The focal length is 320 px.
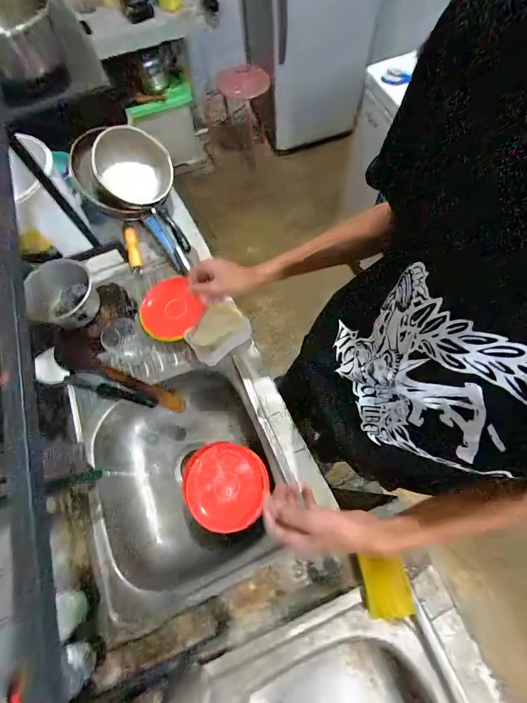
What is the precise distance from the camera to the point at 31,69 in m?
0.849

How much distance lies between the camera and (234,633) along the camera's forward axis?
565 mm

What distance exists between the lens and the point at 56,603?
1.813ft

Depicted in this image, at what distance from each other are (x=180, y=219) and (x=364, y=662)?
43.86 inches

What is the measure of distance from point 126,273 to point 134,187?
0.273 meters

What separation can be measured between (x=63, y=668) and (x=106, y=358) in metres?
0.512

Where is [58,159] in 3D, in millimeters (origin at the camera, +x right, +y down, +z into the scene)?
(-582, -550, 869)

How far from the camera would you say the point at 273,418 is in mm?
686

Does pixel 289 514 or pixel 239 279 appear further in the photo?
pixel 239 279

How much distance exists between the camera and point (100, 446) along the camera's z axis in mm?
684

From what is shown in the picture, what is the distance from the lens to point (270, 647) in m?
0.561

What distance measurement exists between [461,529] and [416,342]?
0.235 metres

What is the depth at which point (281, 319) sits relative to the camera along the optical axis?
2.414ft

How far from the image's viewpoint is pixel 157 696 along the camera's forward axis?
0.463 m

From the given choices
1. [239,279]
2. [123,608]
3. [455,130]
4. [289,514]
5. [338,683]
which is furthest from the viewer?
[338,683]

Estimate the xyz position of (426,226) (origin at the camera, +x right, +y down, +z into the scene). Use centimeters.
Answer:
(19.5, -15.2, 37.1)

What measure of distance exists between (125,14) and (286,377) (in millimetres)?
1675

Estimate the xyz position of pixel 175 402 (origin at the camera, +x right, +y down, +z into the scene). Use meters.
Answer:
(-0.207, 0.115, 0.753)

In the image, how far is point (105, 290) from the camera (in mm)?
754

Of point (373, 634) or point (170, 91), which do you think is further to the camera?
point (170, 91)

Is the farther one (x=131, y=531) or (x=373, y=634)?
(x=131, y=531)

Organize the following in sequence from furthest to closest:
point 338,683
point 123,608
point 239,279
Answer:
1. point 338,683
2. point 123,608
3. point 239,279

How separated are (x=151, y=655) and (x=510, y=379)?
0.690 m
